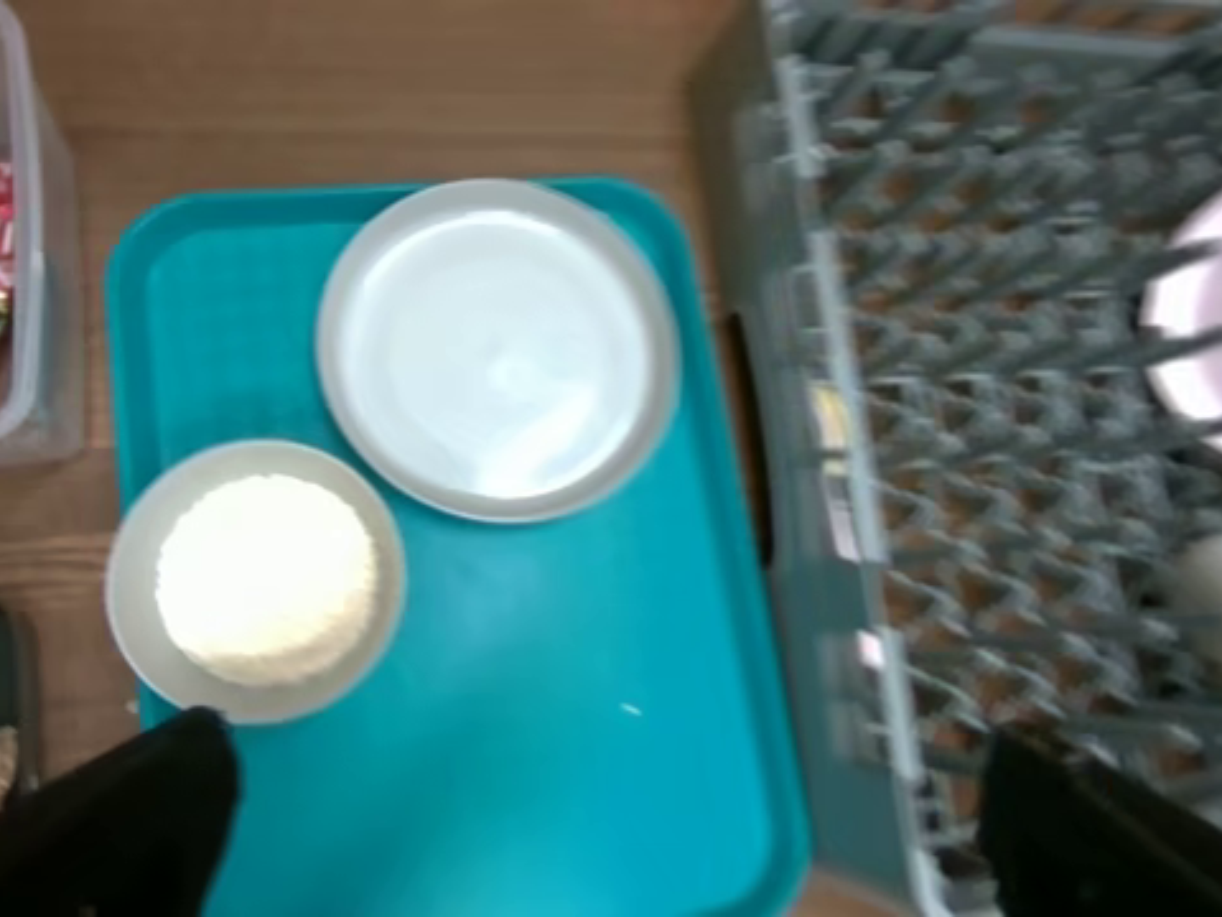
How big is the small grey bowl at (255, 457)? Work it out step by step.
True size ≈ 12.3 cm
Opposite edges: (254, 441), (254, 722)
Apparent size = 722 - 441 = 281 px
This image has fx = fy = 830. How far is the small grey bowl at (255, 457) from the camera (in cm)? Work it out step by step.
Distance = focal length * true size / apparent size = 830 * 12.3 / 281 = 36.3 cm
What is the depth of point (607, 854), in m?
0.411
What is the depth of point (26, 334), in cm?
30.3
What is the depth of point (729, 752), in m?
0.437
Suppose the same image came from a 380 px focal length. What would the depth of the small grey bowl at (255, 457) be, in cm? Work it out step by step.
Distance = focal length * true size / apparent size = 380 * 12.3 / 281 = 16.6 cm
